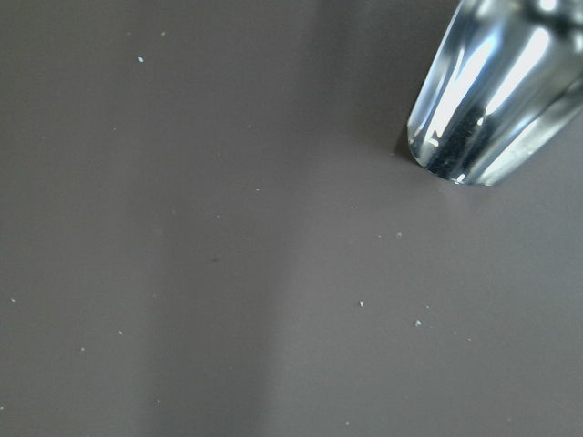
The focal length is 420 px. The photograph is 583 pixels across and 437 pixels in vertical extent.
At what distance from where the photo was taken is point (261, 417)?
30.5 cm

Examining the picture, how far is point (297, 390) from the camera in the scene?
0.30 metres

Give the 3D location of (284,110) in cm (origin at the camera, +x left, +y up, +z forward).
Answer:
(0.5, 7.2, 28.5)

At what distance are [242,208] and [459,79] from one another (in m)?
0.16

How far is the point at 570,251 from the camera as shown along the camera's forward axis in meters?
0.28

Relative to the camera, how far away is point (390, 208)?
0.29 m

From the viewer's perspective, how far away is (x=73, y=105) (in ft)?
0.97

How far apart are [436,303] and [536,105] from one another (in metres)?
0.14

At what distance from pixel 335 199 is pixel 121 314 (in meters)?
0.17

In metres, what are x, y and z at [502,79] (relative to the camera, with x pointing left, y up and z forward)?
(-0.125, 0.082, 0.251)

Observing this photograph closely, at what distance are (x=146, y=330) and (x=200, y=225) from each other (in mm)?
87

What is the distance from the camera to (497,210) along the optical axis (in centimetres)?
28.2

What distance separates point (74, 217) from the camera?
302 mm

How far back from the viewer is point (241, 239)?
295mm

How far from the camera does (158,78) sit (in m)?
0.29

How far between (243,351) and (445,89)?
8.68 inches

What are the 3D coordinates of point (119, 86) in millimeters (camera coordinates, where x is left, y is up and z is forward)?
(120, 91, 292)

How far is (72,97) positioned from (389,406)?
0.31 metres
